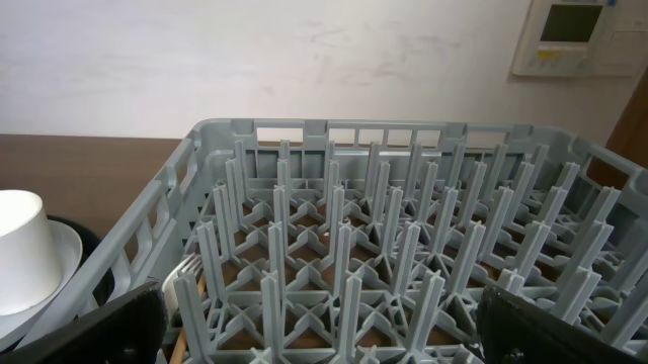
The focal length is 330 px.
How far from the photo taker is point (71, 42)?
1.771 ft

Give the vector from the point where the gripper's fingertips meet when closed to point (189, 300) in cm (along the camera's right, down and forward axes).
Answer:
(-8.8, 4.6, 12.5)

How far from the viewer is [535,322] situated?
0.233ft

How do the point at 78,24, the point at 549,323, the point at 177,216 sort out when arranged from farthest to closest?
the point at 78,24 → the point at 177,216 → the point at 549,323

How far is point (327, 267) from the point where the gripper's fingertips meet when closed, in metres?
0.24

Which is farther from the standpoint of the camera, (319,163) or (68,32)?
(68,32)

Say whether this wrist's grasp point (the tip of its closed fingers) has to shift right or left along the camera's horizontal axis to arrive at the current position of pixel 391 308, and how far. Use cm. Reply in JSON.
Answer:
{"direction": "right", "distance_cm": 6.1}

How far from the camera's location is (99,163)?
0.53 metres

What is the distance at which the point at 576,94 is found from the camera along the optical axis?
0.60 meters

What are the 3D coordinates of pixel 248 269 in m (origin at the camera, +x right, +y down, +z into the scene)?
(-0.070, 0.085, 0.316)

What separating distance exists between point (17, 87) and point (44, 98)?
0.04 meters

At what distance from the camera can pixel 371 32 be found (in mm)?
542

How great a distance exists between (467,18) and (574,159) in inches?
10.87

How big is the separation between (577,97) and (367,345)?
2.057 feet

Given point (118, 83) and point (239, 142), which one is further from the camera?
point (118, 83)

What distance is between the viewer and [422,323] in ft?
0.78

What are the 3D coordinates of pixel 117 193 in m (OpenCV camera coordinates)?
(-0.285, 0.018, 0.457)

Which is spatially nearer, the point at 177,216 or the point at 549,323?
the point at 549,323

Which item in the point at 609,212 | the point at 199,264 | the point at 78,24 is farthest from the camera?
the point at 78,24

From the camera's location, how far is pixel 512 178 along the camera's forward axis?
470 millimetres

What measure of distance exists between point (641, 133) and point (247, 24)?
28.60 inches

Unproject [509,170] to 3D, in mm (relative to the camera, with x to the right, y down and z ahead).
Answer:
(268, -15, 464)

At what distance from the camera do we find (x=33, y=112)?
23.46 inches

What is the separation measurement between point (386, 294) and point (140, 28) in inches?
21.74

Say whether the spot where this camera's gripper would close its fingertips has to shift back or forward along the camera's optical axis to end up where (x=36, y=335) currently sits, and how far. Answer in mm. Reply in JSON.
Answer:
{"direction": "forward", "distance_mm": 64}

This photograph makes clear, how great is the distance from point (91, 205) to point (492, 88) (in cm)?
66.5

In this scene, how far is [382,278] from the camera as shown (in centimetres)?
32.1
